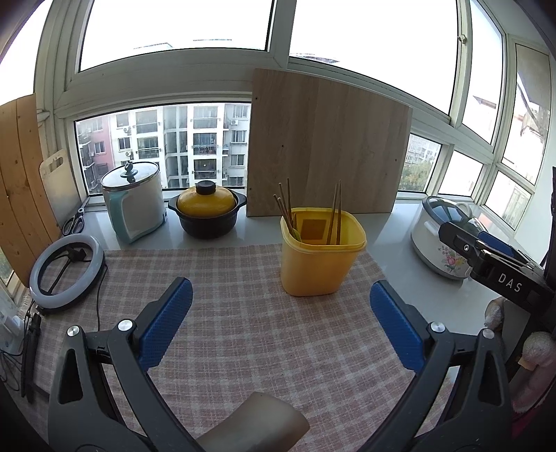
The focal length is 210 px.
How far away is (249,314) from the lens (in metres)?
0.358

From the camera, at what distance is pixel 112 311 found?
0.289 m

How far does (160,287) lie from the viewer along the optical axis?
369mm

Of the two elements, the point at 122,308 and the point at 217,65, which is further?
the point at 217,65

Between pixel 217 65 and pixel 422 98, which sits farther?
pixel 422 98

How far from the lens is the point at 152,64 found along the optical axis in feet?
1.233

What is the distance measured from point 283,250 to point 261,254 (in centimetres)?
12.8

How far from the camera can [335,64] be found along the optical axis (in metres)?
0.547

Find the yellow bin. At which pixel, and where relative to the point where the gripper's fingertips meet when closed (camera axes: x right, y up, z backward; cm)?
(321, 253), offset (6.5, -1.7, -19.1)

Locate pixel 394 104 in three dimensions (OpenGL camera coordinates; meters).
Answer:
(0.385, 0.385, -0.562)

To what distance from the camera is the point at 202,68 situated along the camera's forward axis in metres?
0.423

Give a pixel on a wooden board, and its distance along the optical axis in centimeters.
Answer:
[326, 146], 58.0 centimeters

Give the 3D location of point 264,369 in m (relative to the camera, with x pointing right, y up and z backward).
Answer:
(-0.023, -0.232, -0.272)

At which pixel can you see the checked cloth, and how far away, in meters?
(243,347), 0.301 meters

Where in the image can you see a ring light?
(66, 273)

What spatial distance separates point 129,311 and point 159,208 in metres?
0.287

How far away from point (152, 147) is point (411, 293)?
0.839m

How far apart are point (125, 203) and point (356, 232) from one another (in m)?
0.498

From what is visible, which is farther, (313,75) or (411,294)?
(313,75)

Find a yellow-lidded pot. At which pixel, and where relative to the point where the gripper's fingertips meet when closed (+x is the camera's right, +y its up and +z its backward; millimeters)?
(207,208), offset (-165, 61, -343)

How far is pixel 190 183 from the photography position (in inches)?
26.28

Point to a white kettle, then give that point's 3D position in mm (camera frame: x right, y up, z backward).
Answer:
[133,205], at (-340, 33, -417)

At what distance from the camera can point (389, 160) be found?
65.3 cm
